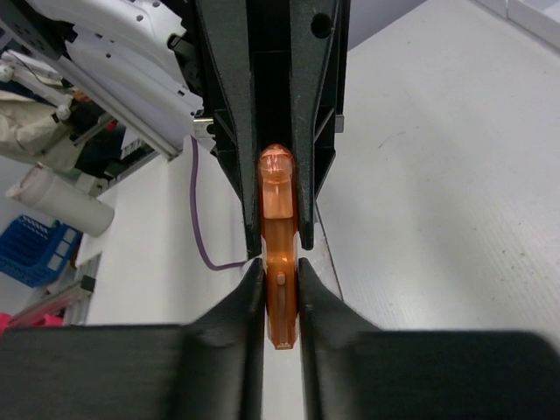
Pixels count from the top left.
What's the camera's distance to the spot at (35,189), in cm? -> It's roughly 68.0 centimetres from the lens.
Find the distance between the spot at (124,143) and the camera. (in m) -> Somewhere near 1.141 metres.
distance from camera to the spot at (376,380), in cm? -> It's 3.2 centimetres away.
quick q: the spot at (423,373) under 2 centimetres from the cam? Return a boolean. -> false
